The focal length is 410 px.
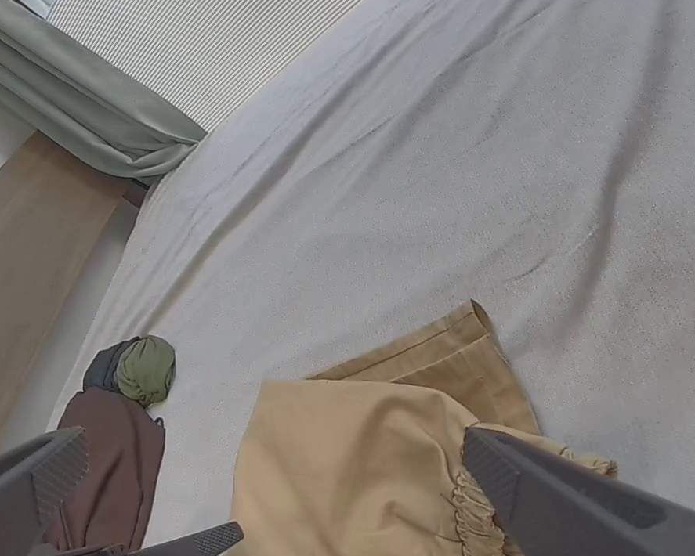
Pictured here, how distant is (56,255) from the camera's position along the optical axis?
3.306 feet

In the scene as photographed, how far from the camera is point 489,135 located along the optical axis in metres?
0.364

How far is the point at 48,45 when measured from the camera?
89.7 cm

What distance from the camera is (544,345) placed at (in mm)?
245

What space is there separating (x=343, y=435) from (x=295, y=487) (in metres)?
0.055

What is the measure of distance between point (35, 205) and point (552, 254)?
4.346ft

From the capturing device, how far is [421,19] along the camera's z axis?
0.601 m

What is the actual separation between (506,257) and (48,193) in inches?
52.11

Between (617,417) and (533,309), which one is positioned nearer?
(617,417)

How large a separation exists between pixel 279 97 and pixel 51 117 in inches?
31.37

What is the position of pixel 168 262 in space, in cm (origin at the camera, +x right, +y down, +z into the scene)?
(-36.5, -2.7, 78.1)

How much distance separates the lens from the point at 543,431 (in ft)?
0.722

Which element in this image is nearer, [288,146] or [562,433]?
[562,433]

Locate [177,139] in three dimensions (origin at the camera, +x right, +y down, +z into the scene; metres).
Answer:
(-0.572, -0.468, 1.247)

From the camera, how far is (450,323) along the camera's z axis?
27.9 centimetres

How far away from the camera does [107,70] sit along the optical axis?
1.036 meters

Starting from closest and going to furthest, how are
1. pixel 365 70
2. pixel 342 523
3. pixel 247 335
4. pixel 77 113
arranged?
pixel 342 523 → pixel 247 335 → pixel 365 70 → pixel 77 113

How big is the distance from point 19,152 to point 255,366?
3.992 feet

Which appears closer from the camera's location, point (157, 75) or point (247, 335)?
point (247, 335)

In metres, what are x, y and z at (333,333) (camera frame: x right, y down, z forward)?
(-0.012, 0.051, 0.374)

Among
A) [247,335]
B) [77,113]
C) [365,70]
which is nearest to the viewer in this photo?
[247,335]

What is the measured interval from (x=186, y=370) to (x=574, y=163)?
50.2 centimetres

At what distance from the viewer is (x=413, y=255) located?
357 mm
